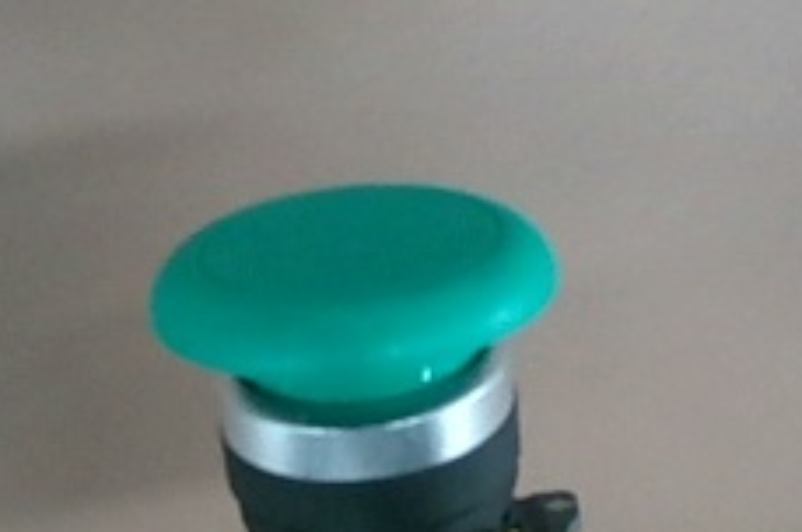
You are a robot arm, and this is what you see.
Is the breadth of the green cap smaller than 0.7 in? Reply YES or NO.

NO.

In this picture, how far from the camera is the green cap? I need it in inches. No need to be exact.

~5 in.

